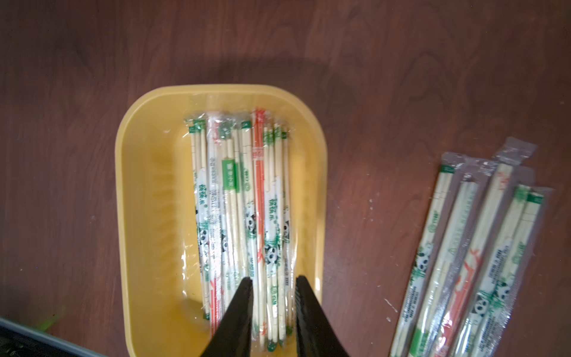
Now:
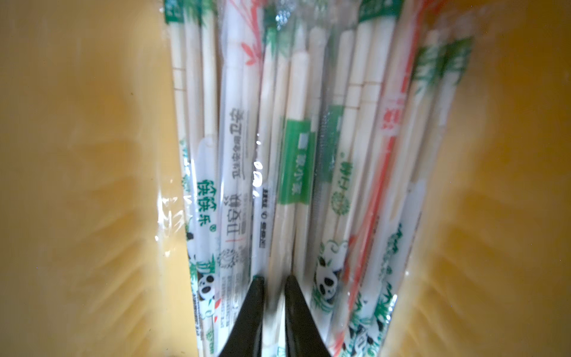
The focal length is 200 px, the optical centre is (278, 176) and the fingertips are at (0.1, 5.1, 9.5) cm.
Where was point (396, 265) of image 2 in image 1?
[278, 214]
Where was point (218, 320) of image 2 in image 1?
[209, 255]
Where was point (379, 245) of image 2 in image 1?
[266, 203]
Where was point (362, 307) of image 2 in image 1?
[266, 234]
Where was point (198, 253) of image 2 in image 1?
[200, 219]
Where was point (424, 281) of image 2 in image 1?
[302, 226]
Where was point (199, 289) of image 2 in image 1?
[200, 238]
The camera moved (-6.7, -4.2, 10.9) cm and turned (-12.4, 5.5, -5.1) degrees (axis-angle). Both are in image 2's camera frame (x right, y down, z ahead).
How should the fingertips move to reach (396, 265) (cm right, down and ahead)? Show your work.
Match in image 1: (278, 214)
Lens distortion: small
With the camera's turn undone = (278, 214) rotated by (12.4, -5.5, 5.1) degrees = (257, 169)
Parallax in x = 257 - 396 = -139 px
Pixels from centre = 257 - 278 = -21 px
Depth = (focal length * move right - pixels from centre * move ahead) / parallax = (200 * (-6.7) - (-21) * 10.9) / (-139) = (-1340 - (-228.9)) / (-139) = -1111.1 / (-139) = 8.0 cm
Right of the camera ≈ 4.7 cm
Down from the camera ≈ 3.3 cm
From the fingertips = (right, down, depth) - fingertips = (4.7, 3.3, 8.0) - (0.1, 5.1, 9.5) = (4.6, -1.8, -1.5) cm
Between the fingers? no
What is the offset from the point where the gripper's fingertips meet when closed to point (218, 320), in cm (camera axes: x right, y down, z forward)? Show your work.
Match in image 1: (209, 255)
Lens distortion: small
With the camera's turn undone = (209, 255) rotated by (12.4, -5.5, 5.1) degrees = (186, 203)
Parallax in y = 203 - 320 = -117 px
Pixels from centre = 203 - 176 = 27 px
Depth = (focal length * move down - pixels from centre * move ahead) / parallax = (200 * (-4.2) - 27 * 10.9) / (-117) = (-840 - 294.3) / (-117) = -1134.3 / (-117) = 9.7 cm
Right of the camera ≈ -2.9 cm
Down from the camera ≈ 6.5 cm
From the fingertips = (right, down, depth) - fingertips = (-2.9, 6.5, 9.7) - (0.1, 5.1, 9.5) = (-3.0, 1.4, 0.2) cm
Between the fingers? maybe
